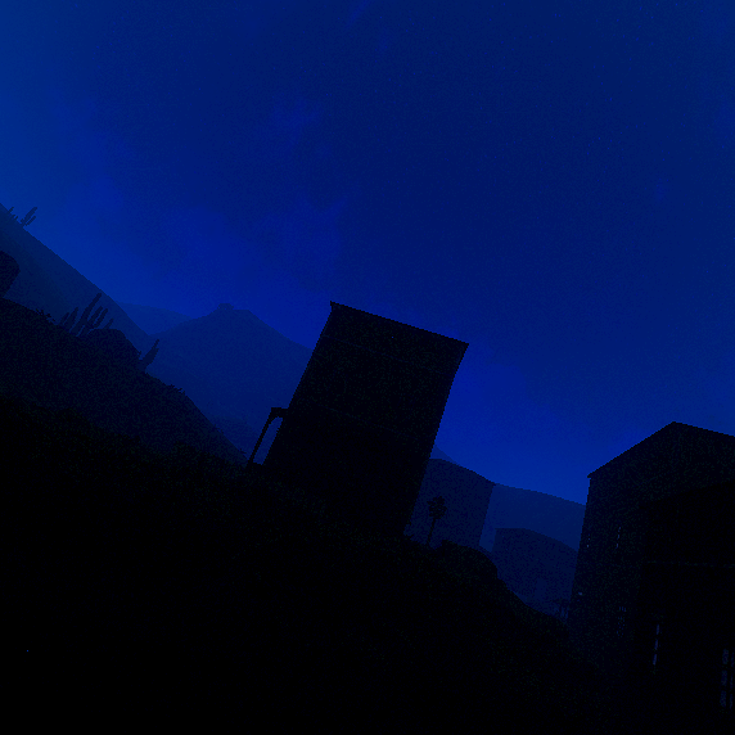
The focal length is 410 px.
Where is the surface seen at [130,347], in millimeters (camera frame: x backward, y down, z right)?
(-42541, -2082, -24313)

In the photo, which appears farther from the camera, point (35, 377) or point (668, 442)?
point (35, 377)

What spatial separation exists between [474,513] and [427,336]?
30886mm

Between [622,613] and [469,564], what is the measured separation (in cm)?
714

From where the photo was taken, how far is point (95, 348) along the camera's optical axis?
34459 millimetres

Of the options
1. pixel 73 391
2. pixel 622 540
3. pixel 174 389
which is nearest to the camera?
pixel 622 540

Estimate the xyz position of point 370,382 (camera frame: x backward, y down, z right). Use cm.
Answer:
(-2310, 81, 18)

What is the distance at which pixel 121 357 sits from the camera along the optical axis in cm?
3791

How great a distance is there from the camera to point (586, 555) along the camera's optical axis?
2684 cm

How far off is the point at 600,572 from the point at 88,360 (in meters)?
37.3

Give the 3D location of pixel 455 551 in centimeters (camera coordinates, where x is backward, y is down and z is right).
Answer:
(-2028, 901, 432)

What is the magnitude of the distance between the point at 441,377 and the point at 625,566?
41.8ft

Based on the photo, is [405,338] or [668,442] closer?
[668,442]

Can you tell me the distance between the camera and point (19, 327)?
2641 centimetres

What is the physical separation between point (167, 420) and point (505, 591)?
27738mm

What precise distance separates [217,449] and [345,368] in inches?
774

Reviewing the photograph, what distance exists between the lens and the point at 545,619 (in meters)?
17.7

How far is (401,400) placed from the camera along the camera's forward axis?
2282 centimetres

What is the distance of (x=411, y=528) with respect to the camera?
45.8m

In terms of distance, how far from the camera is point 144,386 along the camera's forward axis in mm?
35633

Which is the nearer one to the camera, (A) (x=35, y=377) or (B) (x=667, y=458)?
(B) (x=667, y=458)

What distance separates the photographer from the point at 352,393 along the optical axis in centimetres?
2293

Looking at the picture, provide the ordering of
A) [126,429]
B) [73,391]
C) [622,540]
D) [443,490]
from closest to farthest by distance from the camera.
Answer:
[622,540], [73,391], [126,429], [443,490]
